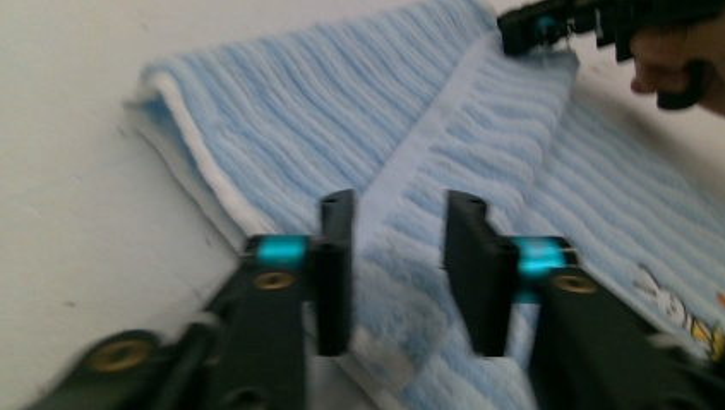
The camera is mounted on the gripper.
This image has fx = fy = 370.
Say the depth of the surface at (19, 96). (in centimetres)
approximately 13.5 cm
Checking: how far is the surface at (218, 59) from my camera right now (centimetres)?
approximately 16.7 cm
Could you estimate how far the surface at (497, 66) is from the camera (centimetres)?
approximately 24.9 cm
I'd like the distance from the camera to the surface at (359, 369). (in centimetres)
approximately 10.1 cm
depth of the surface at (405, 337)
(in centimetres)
approximately 10.3 cm
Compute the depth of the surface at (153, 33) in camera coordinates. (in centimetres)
approximately 17.9 cm
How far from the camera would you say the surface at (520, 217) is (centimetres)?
approximately 17.2 cm
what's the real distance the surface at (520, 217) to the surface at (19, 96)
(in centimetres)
approximately 20.6 cm
